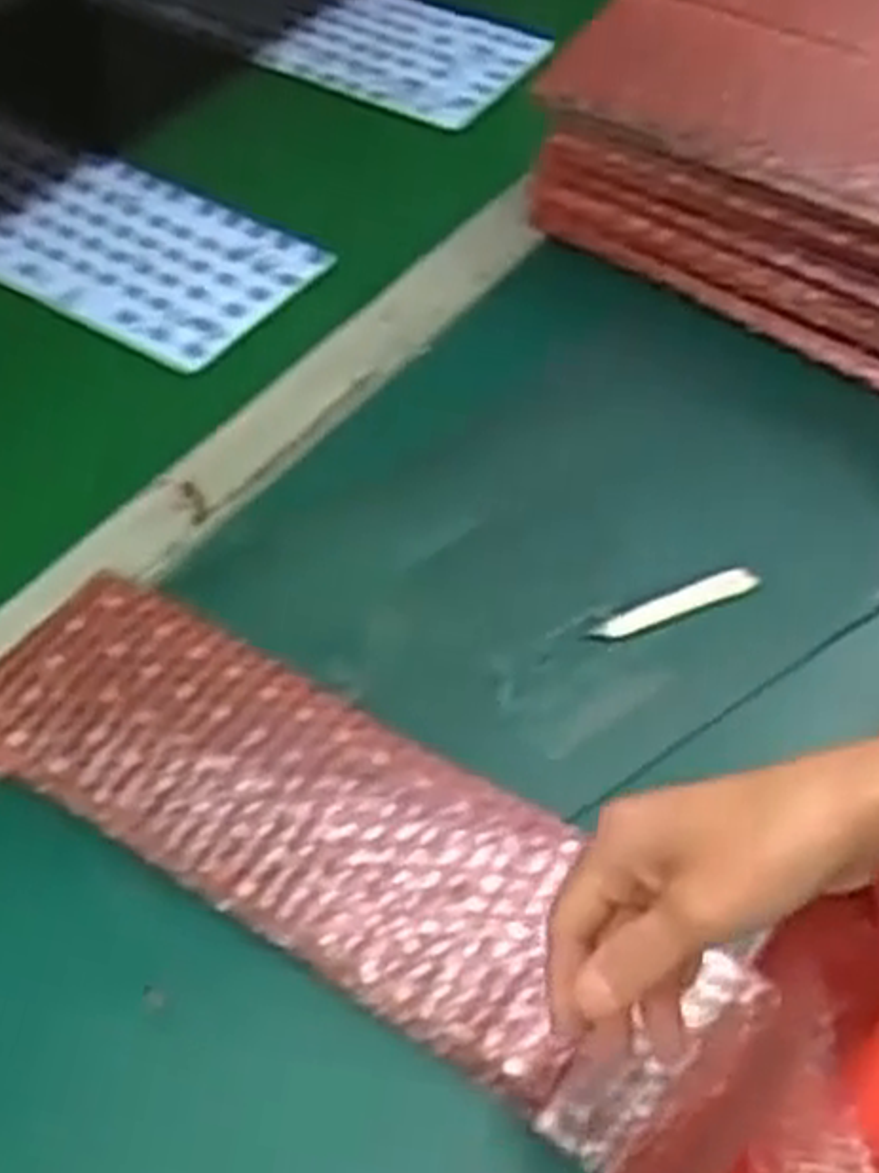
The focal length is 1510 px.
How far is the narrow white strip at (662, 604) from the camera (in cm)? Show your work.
Edge pixels: (590, 636), (755, 574)
Physical size ~ 7.8 cm
Size in pixels = sqrt((755 - 590)**2 + (636 - 574)**2) = 176 px
Distance from the camera = focal length * physical size / size in pixels = 1510 * 7.8 / 176 = 66.9 cm
